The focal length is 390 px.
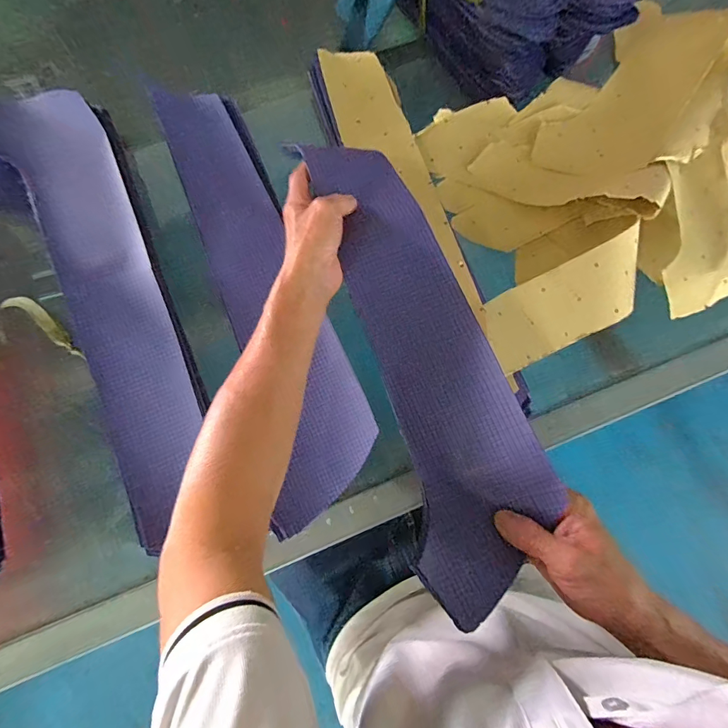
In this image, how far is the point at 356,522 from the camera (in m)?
0.415

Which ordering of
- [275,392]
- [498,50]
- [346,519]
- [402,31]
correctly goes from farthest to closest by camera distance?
[402,31] > [498,50] > [346,519] > [275,392]

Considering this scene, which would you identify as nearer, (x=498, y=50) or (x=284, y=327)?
(x=284, y=327)

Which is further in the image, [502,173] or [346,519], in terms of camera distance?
[502,173]

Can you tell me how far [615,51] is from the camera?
574 millimetres

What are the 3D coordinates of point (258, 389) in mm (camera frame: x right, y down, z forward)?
(-78, 19, 292)

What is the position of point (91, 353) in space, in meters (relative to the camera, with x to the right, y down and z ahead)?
(-0.292, -0.011, 0.422)

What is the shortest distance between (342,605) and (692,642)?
35.6cm

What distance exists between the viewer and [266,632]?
20.9cm

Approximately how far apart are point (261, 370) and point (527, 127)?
48.3cm

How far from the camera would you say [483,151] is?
0.522 m

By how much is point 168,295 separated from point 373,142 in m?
0.320

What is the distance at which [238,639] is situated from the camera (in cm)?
19.8

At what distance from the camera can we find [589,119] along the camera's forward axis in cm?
50.7

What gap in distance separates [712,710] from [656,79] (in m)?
0.635

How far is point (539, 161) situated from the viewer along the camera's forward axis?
1.681 feet

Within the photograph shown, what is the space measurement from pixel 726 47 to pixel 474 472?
62.1 centimetres

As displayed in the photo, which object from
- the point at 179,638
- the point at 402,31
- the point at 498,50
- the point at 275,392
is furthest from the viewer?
the point at 402,31

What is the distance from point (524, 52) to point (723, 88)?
0.259 m

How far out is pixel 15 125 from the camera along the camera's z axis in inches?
17.81

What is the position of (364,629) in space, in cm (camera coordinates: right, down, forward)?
(0.1, 31.9, 47.3)

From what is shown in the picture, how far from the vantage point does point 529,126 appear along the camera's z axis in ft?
1.696
